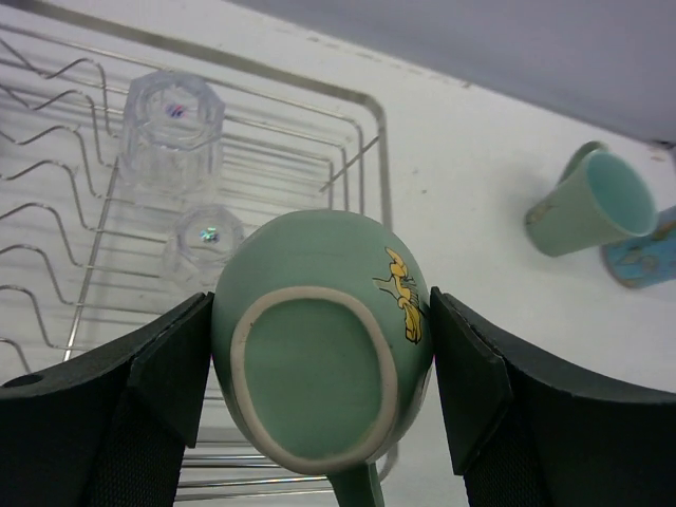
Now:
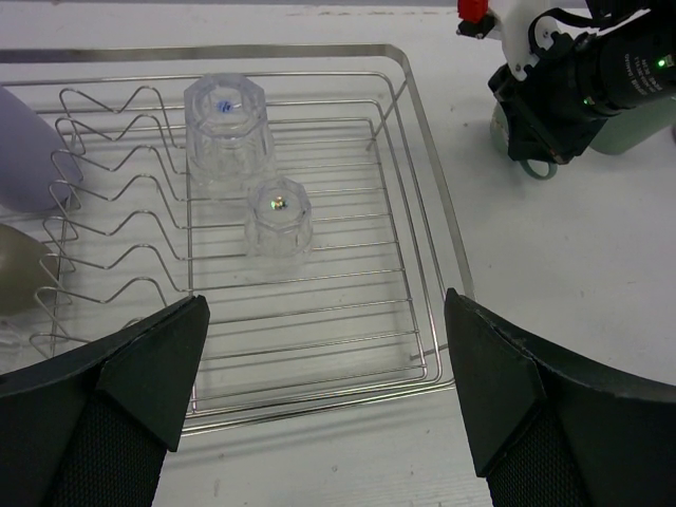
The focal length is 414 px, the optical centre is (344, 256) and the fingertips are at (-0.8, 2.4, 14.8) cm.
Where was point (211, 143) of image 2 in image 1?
[149, 147]
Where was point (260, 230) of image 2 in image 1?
[180, 260]
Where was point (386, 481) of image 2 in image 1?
out of view
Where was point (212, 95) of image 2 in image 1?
[165, 93]
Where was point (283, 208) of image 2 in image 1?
[213, 242]
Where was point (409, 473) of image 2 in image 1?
out of view
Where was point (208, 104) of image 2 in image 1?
[158, 99]
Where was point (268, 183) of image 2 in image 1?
[204, 209]
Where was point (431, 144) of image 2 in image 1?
[387, 203]
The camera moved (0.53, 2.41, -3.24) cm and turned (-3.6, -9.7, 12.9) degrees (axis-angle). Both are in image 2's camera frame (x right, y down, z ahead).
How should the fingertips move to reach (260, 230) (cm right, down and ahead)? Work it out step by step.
In image 1: (180, 260)
Lens distortion: small
Without the rotation = (180, 260) rotated by (3.6, 9.7, -12.9) degrees = (258, 262)
Shift in y = 262 - 230 = 32 px
Pixels from centre = 262 - 256 = 6 px
Depth = (focal length * move down - pixels from centre * move ahead) / shift = (414 * 2.41 - 6 * (-3.24)) / 32 = (997.74 - (-19.44)) / 32 = 1017.18 / 32 = 31.8 cm
Right of the camera = (x - centre x) * depth / focal length = (260 - 344) * 31.8 / 414 = -6.5 cm
Down from the camera = (y - centre y) * depth / focal length = (230 - 256) * 31.8 / 414 = -2.0 cm
From the fingertips = (right, down, depth) - fingertips = (-6.5, -2.0, 31.8) - (-0.8, 2.4, 14.8) = (-5.7, -4.4, 17.0) cm
Would closing now pinch that exact spot? no
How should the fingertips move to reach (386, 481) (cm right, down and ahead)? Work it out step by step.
In image 1: out of view, so can't triangulate
Depth by eye ~ 33.8 cm
Right of the camera = (x - centre x) * depth / focal length = (386 - 344) * 33.8 / 414 = 3.4 cm
Down from the camera = (y - centre y) * depth / focal length = (481 - 256) * 33.8 / 414 = 18.4 cm
From the fingertips = (right, down, depth) - fingertips = (3.4, 18.4, 33.8) - (-0.8, 2.4, 14.8) = (4.2, 16.0, 19.0) cm
Would closing now pinch that exact spot? no
